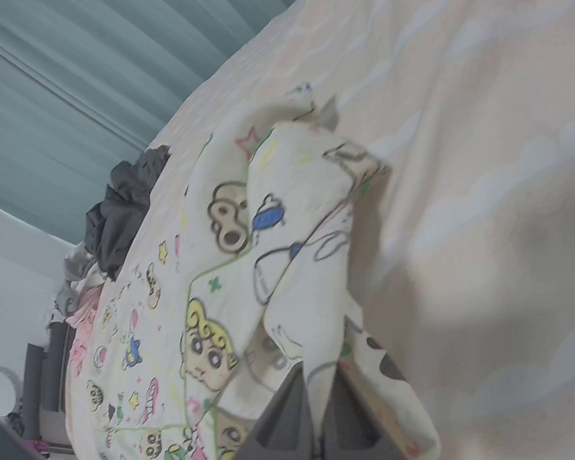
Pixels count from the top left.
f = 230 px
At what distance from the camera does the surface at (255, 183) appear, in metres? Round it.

approx. 0.12m

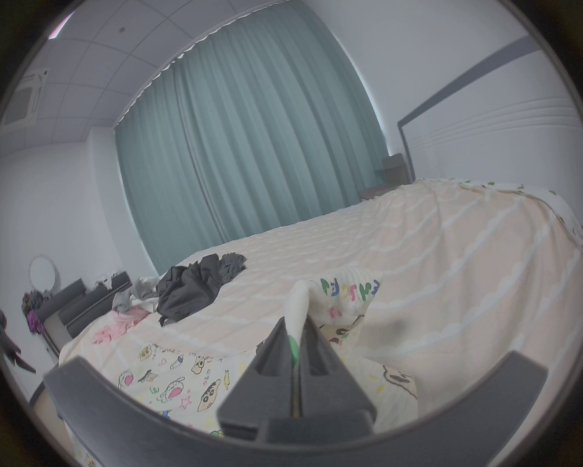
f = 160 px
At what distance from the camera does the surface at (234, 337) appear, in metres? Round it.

approx. 0.25m

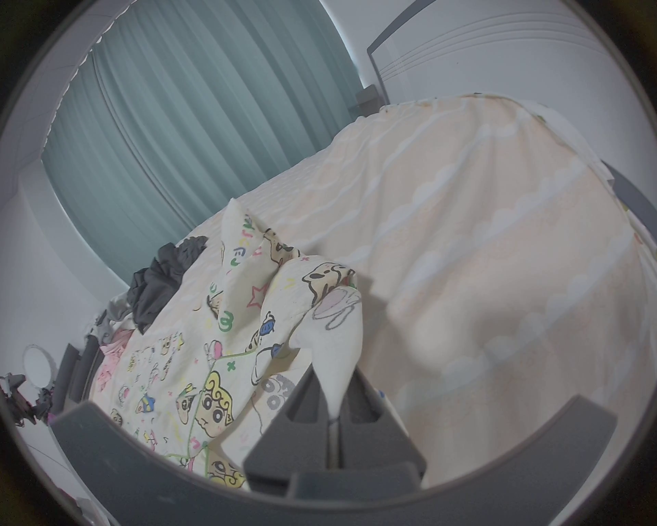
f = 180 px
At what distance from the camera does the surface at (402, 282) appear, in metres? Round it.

approx. 0.12m

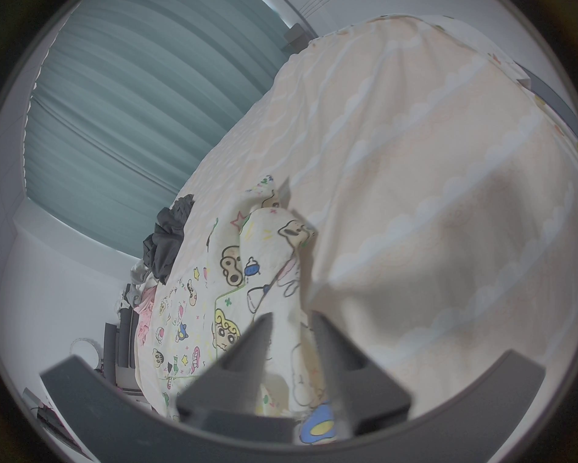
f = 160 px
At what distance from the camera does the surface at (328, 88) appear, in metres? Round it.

approx. 0.16m

